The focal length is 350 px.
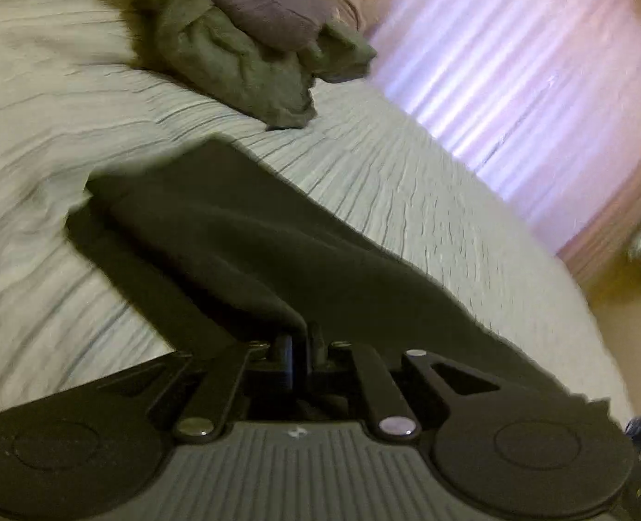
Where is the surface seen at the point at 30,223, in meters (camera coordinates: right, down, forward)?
(-0.119, -0.014, 0.104)

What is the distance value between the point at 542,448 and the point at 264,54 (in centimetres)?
36.2

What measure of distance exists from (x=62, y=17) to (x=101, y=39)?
1.71 inches

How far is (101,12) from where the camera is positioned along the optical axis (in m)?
0.199

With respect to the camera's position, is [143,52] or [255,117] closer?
[143,52]

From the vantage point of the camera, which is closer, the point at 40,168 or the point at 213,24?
the point at 40,168

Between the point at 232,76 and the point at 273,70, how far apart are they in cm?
5.6

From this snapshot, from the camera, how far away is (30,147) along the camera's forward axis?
11.3cm

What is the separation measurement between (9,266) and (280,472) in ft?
0.386

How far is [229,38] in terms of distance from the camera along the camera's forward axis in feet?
0.849

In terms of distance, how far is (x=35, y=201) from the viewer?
109 mm

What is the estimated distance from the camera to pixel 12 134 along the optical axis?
0.346 feet

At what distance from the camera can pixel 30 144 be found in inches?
4.47

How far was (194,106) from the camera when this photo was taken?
0.261 metres

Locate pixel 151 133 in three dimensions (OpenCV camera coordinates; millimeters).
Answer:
(-111, -83, 195)

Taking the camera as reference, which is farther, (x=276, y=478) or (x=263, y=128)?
(x=263, y=128)

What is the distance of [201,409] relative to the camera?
6.3cm

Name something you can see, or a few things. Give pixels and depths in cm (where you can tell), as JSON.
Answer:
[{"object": "bed", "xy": [27, 87], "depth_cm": 12.1}, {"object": "dark garment", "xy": [229, 244]}, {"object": "crumpled clothes", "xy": [229, 50], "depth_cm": 26.9}]
